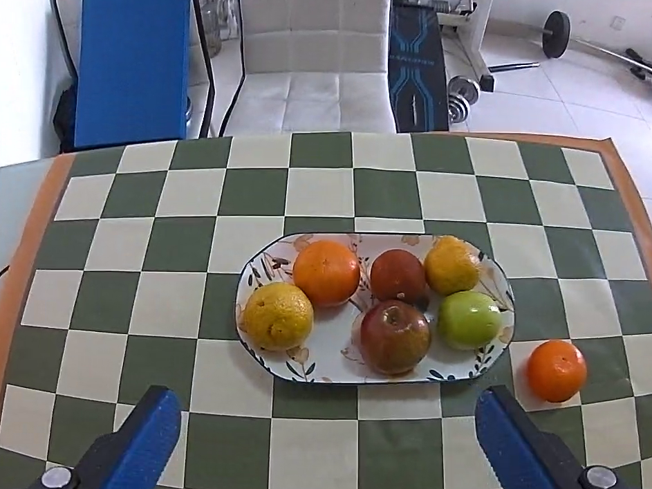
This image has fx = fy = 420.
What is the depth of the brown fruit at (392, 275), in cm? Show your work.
Real span ≈ 5.1 cm
Opposite edges: (370, 273), (425, 278)
Span in pixels = √((425 - 370)² + (278 - 273)²) = 55 px
Depth = focal length × real span / span in pixels = 420 × 5.1 / 55 = 38.9 cm
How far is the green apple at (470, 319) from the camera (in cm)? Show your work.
Real span ≈ 5.3 cm
Opposite edges: (470, 290), (470, 349)
Span in pixels = 349 - 290 = 59 px
Depth = focal length × real span / span in pixels = 420 × 5.3 / 59 = 37.7 cm
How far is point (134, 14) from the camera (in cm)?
80.1
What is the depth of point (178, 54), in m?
0.851
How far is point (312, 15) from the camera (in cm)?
94.4
